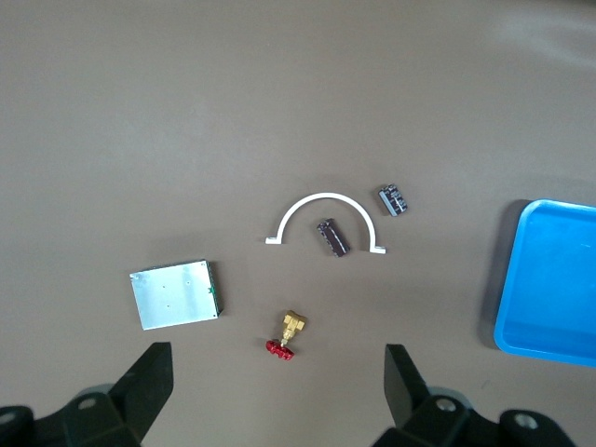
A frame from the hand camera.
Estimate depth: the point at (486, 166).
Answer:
approx. 23.7 in
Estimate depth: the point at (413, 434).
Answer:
approx. 3.4 in
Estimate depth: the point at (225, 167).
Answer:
approx. 23.9 in
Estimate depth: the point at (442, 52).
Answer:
approx. 22.9 in
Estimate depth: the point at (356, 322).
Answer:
approx. 24.9 in
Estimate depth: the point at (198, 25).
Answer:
approx. 22.9 in
